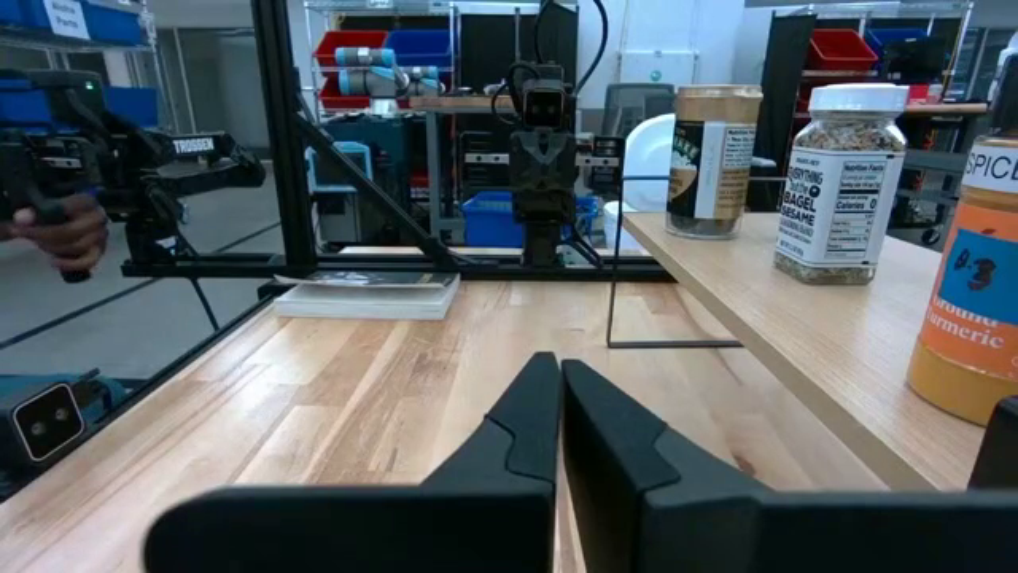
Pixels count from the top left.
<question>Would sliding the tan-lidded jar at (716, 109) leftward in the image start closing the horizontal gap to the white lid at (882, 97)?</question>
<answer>No</answer>
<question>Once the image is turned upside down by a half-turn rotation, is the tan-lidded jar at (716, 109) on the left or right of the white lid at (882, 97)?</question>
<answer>Right</answer>
